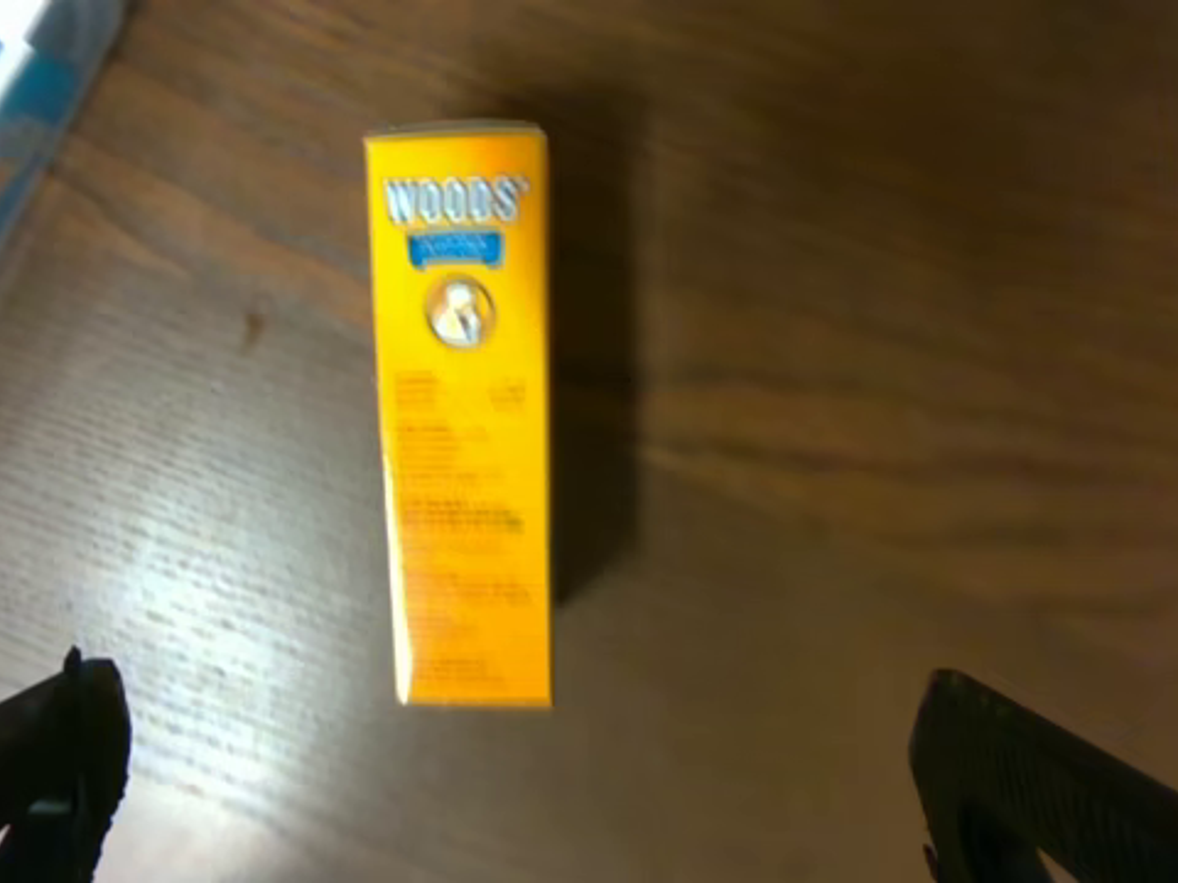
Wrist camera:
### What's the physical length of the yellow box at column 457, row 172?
142mm.

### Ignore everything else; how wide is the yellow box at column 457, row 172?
40mm.

